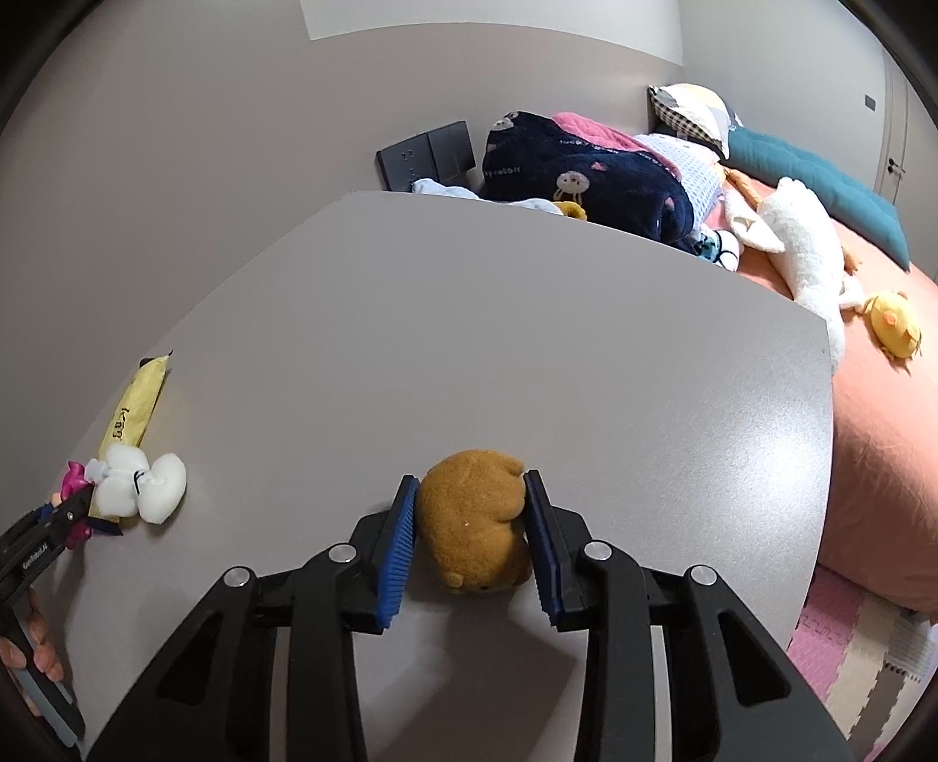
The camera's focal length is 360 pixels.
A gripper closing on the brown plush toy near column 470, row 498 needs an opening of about 0.030m.
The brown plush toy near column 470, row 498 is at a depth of 0.100m.
